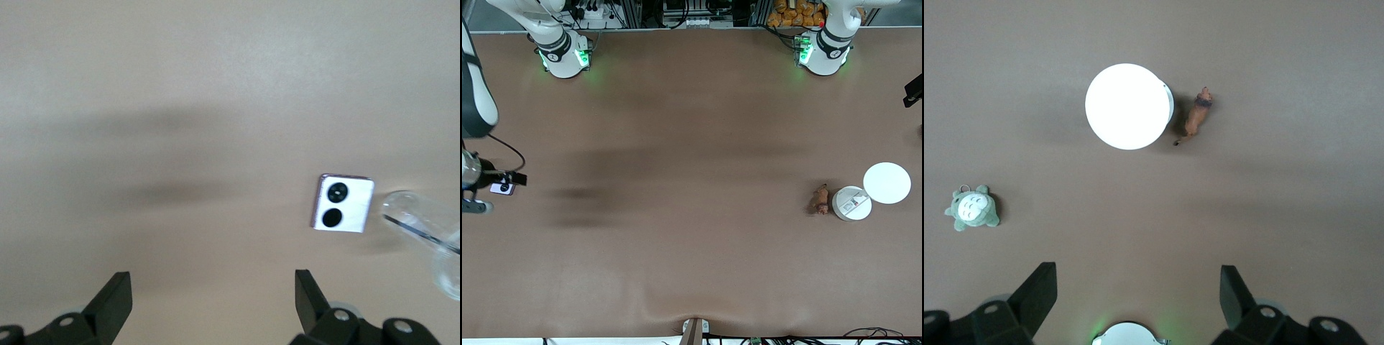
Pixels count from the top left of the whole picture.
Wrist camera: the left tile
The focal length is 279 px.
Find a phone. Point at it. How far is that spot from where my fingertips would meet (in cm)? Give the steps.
Where the fingertips would meet: at (213, 275), depth ≈ 16.4 cm
Phone: at (343, 204), depth ≈ 40.5 cm
Ahead = object depth - fingertip depth = 40.5 - 16.4 = 24.1 cm
Right of the fingertips ≈ 17.3 cm
Down from the fingertips ≈ -1.5 cm
Total distance = sqrt(ahead^2 + right^2 + down^2) = sqrt(24.1^2 + 17.3^2 + (-1.5)^2) = 29.7 cm
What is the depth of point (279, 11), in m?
0.340
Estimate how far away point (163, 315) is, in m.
0.469
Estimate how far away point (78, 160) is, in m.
0.389
